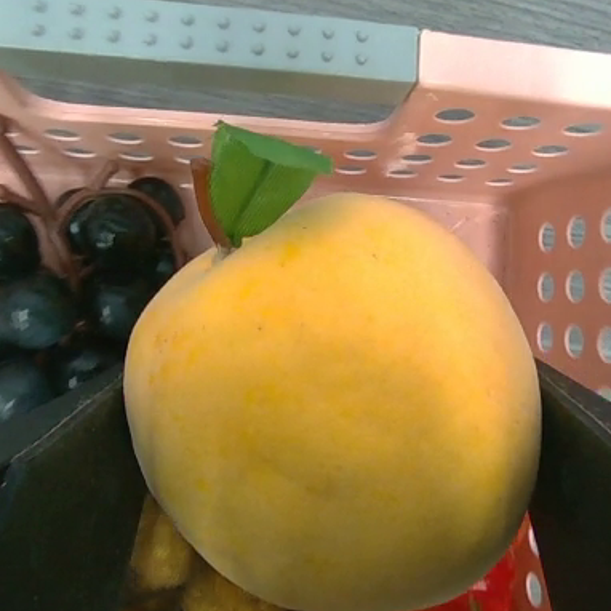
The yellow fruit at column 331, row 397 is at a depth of 9.3 centimetres.
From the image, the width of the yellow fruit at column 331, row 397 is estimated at 6.8 centimetres.
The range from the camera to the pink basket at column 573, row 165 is 15.7 centimetres.
